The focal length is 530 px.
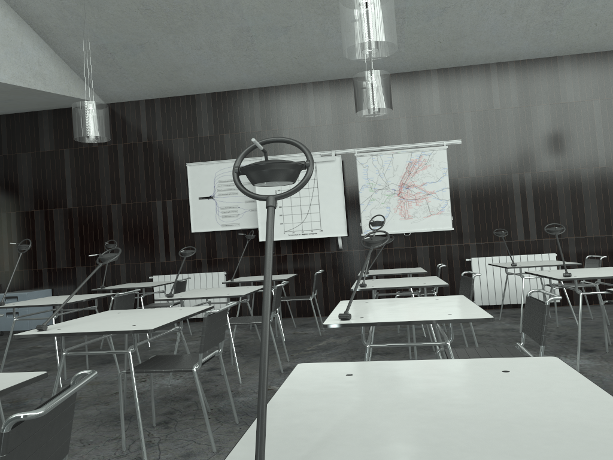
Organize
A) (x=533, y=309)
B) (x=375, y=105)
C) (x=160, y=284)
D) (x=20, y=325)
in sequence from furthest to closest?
(x=20, y=325) > (x=160, y=284) > (x=375, y=105) > (x=533, y=309)

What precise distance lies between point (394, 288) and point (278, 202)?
3.60 metres

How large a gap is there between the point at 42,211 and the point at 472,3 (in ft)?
21.4

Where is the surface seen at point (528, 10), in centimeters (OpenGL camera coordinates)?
(259, 255, -617)

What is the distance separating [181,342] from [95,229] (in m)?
2.83

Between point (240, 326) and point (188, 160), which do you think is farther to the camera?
point (188, 160)

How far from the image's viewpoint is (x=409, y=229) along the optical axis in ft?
23.1

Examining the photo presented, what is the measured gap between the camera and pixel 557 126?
6911 mm

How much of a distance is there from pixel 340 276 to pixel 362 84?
9.70 ft

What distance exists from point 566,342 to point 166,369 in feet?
11.8

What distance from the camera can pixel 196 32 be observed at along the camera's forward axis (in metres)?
6.41

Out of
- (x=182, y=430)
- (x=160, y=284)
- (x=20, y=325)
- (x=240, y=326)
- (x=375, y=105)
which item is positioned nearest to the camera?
(x=182, y=430)

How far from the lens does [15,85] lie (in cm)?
592

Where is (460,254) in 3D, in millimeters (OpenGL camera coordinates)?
(2031, -321, -7021)

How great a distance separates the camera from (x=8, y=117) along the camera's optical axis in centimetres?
803

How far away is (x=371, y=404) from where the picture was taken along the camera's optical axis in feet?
3.62

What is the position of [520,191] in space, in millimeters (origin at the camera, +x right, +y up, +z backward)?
(2796, 505, -6937)

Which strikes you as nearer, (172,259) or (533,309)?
(533,309)

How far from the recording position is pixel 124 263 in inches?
303

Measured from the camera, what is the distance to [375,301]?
2962 millimetres

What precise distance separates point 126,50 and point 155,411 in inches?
195

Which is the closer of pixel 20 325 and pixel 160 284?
pixel 160 284

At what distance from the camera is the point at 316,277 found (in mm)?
5878
